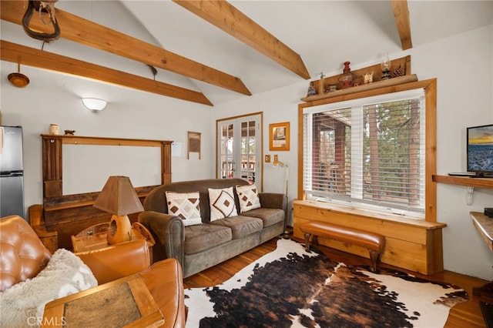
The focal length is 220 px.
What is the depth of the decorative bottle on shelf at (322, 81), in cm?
325.6
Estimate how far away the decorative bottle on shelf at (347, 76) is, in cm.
302.0
